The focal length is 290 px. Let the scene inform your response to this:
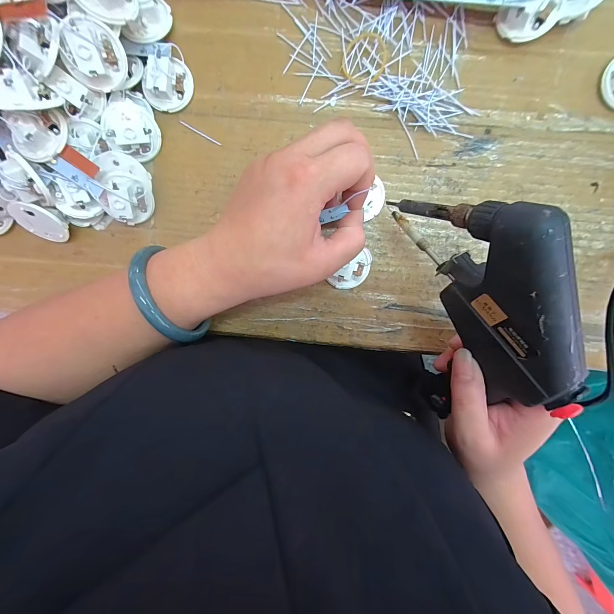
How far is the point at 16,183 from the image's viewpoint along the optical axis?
200 mm

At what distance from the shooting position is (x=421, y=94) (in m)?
0.216

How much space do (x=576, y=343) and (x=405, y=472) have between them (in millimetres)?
105

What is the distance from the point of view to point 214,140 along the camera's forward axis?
23.2 cm

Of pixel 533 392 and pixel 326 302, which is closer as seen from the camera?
pixel 533 392

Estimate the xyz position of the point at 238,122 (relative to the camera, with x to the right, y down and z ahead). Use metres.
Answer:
(-0.054, -0.144, 0.230)

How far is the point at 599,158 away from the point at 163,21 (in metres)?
0.338

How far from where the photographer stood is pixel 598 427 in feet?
1.708

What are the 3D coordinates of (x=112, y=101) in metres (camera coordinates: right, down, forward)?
(-0.143, -0.151, 0.216)

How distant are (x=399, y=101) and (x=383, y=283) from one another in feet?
0.442

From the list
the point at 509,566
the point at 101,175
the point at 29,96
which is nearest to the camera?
the point at 509,566

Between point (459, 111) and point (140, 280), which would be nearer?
point (140, 280)

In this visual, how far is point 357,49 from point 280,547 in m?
0.309

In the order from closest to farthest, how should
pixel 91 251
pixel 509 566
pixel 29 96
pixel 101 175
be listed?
pixel 509 566
pixel 29 96
pixel 101 175
pixel 91 251

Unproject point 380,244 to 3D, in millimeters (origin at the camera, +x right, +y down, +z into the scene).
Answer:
(59, -51, 238)

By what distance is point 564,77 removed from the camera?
0.214m

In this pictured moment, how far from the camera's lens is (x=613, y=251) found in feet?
0.754

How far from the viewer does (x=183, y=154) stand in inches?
9.25

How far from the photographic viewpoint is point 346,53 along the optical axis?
21.5cm

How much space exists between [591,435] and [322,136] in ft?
2.265

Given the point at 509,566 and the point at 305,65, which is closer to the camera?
the point at 509,566

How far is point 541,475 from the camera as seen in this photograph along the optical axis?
583 mm

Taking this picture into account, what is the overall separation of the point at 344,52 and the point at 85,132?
19.7cm
